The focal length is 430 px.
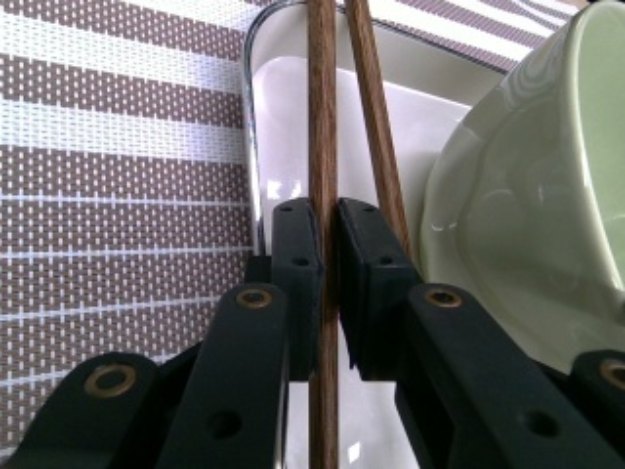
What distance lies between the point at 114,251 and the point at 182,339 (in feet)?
0.085

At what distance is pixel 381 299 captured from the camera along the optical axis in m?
0.076

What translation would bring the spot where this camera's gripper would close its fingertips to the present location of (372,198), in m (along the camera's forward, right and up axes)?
(0.028, 0.014, 0.014)

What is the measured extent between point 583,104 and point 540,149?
7.6cm

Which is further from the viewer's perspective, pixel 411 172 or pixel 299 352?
pixel 411 172

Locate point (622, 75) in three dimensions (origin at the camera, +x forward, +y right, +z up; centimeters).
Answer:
(13.7, 9.7, 5.0)

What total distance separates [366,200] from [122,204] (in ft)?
0.243

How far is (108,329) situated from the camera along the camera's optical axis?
91mm

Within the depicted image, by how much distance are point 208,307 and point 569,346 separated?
0.265 feet

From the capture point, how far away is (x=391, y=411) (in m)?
0.125

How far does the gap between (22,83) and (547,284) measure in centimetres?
12.2

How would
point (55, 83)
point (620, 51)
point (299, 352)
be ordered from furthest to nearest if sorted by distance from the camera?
1. point (620, 51)
2. point (55, 83)
3. point (299, 352)

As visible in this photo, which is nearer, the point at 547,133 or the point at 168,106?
the point at 547,133

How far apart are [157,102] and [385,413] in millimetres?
108

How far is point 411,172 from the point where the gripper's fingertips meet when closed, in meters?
0.057

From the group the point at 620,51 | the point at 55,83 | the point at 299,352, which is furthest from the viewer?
the point at 620,51

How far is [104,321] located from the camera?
9.1cm

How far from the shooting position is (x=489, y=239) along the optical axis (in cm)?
10.2

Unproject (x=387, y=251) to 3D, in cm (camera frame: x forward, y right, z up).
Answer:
(8.1, 1.4, -0.3)

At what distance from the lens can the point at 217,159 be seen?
0.381 ft

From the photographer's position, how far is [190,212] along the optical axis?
10.8cm

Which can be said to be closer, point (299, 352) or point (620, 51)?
point (299, 352)

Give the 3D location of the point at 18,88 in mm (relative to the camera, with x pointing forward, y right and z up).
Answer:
(92, -66, 33)

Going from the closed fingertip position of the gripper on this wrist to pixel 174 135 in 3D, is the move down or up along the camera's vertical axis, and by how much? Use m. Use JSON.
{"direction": "up", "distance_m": 0.028}

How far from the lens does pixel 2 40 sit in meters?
0.092

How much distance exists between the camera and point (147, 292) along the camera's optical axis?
3.84 inches

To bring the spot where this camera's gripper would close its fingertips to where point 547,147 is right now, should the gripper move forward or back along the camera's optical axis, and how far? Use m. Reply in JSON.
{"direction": "back", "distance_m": 0.025}
